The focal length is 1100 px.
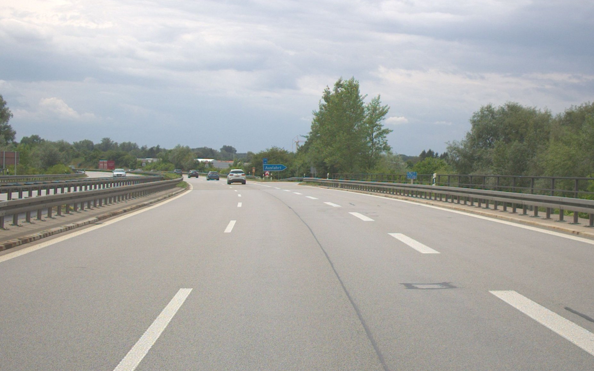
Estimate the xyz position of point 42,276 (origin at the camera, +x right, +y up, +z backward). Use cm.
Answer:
(-360, -128, -1554)

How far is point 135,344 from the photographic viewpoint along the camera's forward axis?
9.55 m

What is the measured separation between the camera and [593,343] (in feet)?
31.2

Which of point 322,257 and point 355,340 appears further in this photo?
point 322,257

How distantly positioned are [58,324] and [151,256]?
7.87 meters

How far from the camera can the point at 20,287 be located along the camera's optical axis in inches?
554

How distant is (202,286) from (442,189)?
3377 cm

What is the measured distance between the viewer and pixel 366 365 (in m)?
8.53

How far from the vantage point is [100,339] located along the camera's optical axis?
9.78 m

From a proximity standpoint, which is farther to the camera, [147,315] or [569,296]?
[569,296]

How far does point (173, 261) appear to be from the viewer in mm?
17922

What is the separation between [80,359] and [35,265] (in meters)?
8.69

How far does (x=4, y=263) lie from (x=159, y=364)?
9771 mm

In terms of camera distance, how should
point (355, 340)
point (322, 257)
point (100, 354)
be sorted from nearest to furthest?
point (100, 354) < point (355, 340) < point (322, 257)

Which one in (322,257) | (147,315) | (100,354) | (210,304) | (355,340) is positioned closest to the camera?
(100,354)

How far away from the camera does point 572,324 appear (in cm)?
1053

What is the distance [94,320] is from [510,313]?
14.0 ft

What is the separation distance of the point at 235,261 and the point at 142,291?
431 centimetres

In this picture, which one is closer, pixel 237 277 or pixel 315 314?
pixel 315 314

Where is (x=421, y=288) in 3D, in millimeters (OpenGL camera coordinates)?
(1562, -1290, -13825)

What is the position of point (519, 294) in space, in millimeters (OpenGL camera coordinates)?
(2636, -1287, -13003)

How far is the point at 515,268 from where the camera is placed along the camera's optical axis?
1630 centimetres

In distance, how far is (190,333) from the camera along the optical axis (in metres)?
10.1
